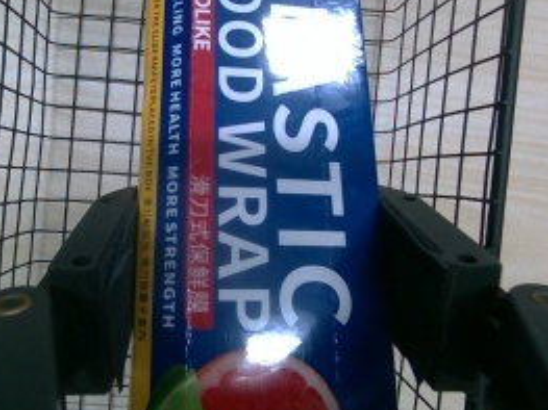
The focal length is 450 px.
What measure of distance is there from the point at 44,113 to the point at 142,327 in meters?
0.14

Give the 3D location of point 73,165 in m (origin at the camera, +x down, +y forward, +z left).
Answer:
(-0.017, 0.181, 0.084)

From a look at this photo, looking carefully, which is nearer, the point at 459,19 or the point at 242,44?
the point at 242,44

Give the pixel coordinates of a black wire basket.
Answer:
[30, 98]

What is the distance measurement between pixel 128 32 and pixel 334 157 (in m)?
0.13

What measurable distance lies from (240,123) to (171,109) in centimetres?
1.3

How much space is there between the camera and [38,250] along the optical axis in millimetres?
180

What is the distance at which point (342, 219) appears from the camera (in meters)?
0.09

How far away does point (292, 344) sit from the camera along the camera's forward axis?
7.7cm

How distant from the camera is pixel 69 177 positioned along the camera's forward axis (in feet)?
0.59

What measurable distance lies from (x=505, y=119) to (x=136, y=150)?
0.13 meters

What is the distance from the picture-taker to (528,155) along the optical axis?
8.53 inches

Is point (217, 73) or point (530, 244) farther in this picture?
point (530, 244)

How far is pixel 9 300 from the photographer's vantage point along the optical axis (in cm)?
6.5

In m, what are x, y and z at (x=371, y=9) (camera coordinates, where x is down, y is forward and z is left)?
(-0.085, 0.200, -0.042)

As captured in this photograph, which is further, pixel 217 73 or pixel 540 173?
pixel 540 173

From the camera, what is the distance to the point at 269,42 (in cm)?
9.0

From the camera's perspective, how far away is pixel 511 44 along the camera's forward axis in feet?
0.42
